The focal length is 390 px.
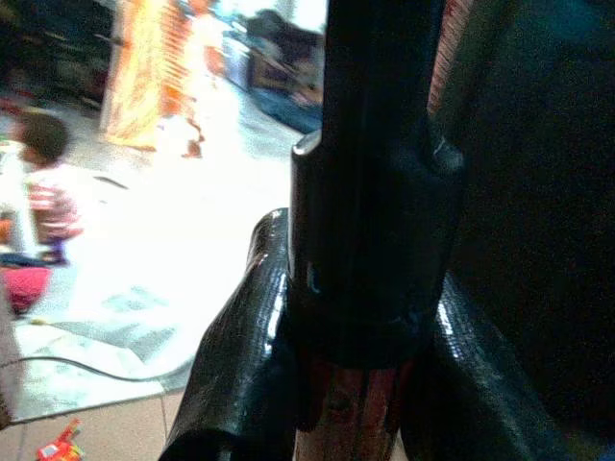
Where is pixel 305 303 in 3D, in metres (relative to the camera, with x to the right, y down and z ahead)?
(-0.001, 0.011, 0.059)

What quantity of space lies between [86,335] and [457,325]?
1.258 meters

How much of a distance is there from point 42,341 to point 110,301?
0.212 meters

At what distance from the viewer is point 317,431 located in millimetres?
70

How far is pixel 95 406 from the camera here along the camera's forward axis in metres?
0.927

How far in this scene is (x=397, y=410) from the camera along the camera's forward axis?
6.6 cm

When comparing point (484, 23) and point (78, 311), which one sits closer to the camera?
point (484, 23)

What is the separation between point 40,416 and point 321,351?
110.5 centimetres

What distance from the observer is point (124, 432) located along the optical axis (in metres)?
0.886

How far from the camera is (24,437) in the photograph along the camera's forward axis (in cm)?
84.1

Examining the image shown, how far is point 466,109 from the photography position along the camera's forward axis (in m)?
0.925

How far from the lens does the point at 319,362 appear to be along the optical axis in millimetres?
61

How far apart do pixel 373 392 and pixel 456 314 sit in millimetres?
18

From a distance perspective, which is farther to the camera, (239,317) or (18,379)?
(18,379)

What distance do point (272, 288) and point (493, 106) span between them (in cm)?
98.9

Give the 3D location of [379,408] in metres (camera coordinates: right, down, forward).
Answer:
(0.011, 0.030, 0.065)

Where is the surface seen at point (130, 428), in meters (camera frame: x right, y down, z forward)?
(-0.412, 0.460, 0.895)

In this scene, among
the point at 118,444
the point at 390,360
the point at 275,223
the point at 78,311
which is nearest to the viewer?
the point at 390,360

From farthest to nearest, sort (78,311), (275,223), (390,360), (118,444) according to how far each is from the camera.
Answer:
(78,311), (118,444), (275,223), (390,360)

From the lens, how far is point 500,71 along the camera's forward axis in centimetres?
88.8

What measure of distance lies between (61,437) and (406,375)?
41.78 inches

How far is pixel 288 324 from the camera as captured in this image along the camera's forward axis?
0.062 metres
